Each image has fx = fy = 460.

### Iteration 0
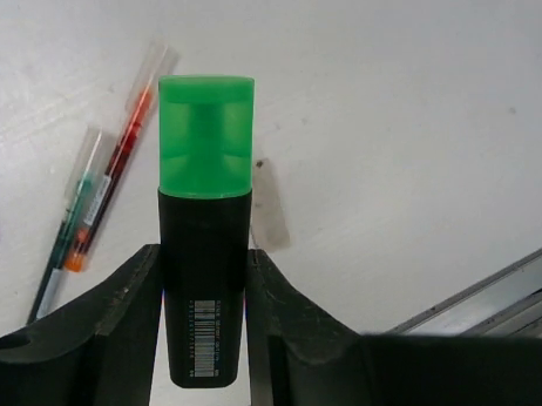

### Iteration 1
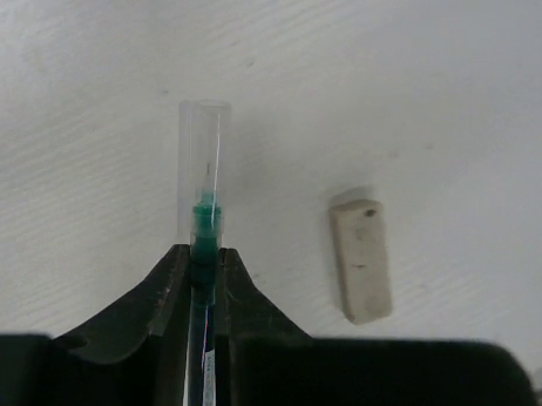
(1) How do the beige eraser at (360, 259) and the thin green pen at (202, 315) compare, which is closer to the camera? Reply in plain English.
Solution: The thin green pen, by the look of it.
